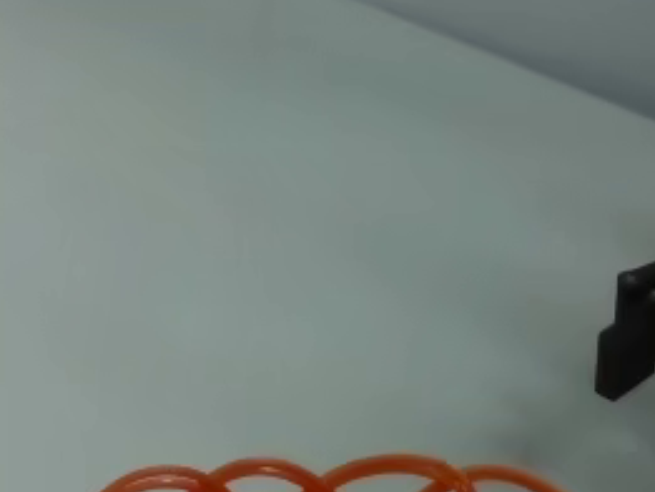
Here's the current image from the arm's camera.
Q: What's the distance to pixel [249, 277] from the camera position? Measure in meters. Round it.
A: 0.48 m
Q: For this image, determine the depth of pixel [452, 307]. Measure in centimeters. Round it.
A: 51 cm
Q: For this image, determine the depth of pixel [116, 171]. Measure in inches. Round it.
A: 21 in
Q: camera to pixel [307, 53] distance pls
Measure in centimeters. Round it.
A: 75 cm
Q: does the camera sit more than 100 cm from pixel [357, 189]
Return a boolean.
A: false
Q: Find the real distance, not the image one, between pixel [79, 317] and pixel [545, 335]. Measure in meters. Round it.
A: 0.17 m
